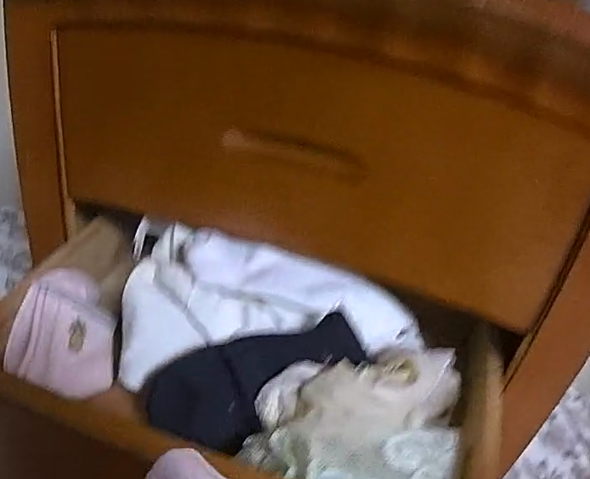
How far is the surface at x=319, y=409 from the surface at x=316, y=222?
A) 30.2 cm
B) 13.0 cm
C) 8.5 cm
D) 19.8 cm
B)
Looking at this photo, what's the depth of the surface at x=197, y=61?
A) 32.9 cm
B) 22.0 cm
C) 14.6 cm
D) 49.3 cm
A)
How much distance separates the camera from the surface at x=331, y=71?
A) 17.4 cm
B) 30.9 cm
B)
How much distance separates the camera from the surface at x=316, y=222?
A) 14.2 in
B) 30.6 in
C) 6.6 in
A)
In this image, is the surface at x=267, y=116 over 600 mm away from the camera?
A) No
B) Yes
A)
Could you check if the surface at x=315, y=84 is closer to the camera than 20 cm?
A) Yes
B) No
B)
